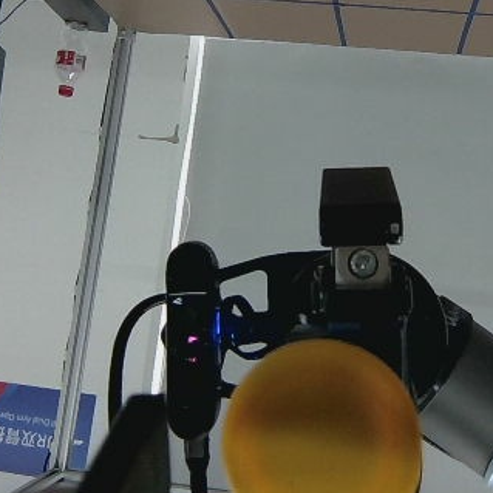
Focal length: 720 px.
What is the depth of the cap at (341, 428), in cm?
18.5
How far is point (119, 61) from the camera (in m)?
1.519
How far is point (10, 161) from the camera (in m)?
2.648
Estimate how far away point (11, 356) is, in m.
2.518
